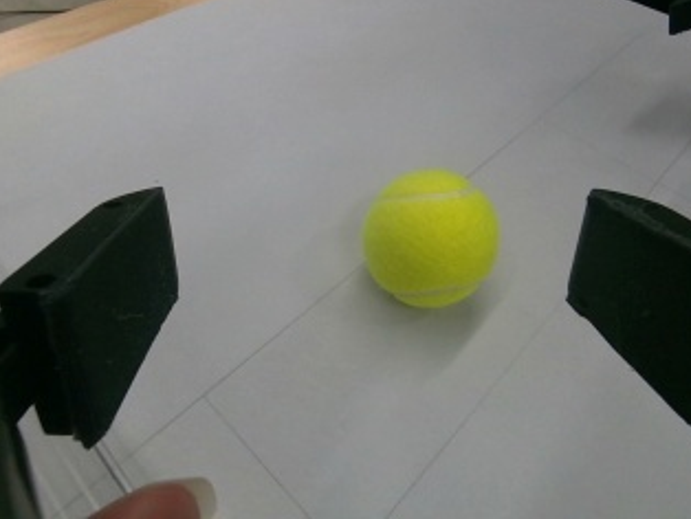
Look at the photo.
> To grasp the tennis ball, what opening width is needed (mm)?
62
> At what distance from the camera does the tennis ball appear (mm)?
209
